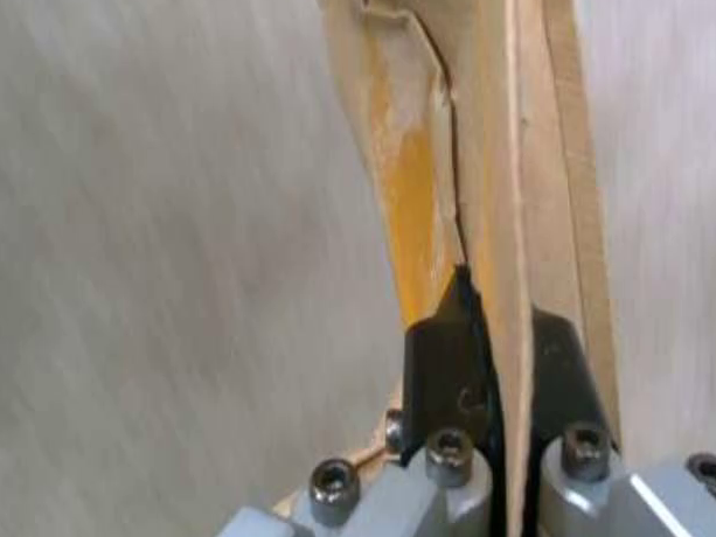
Prompt: Let me know the depth of the point at x=248, y=325. Roughly is fine. Spell it out.
Response: three hundred sixty millimetres

Prompt: Between the point at x=153, y=40 and the point at x=628, y=243, what's the distance? Roughly is fine. Spell it out.
Response: three hundred sixty-three millimetres

Prompt: For this image, is the point at x=80, y=309 less than 200 millimetres away from the camera?
Response: nope

